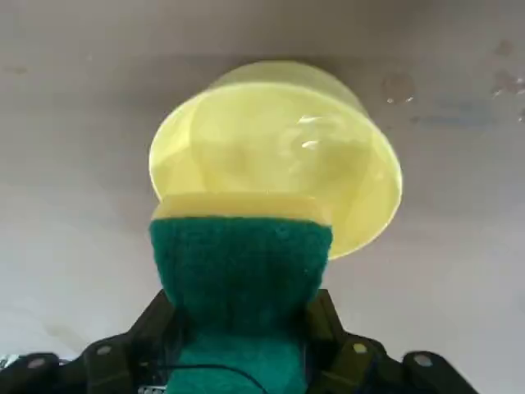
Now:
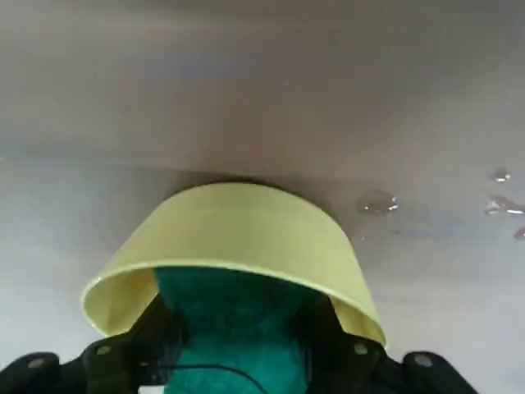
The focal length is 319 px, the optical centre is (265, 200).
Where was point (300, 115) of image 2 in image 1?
out of view
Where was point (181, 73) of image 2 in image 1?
out of view
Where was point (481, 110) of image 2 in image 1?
out of view
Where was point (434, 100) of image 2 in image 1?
out of view
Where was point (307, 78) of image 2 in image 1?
out of view
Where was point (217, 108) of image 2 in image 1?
out of view
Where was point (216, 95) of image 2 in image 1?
out of view
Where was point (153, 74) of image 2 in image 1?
out of view
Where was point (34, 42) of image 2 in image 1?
out of view
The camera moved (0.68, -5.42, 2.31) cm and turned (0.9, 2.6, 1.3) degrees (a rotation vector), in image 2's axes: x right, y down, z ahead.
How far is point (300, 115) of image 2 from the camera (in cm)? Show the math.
Match in image 1: out of view, so can't triangulate
Depth ~ 10.3 cm
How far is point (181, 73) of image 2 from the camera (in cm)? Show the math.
Match in image 1: out of view, so can't triangulate
Depth ~ 9.6 cm
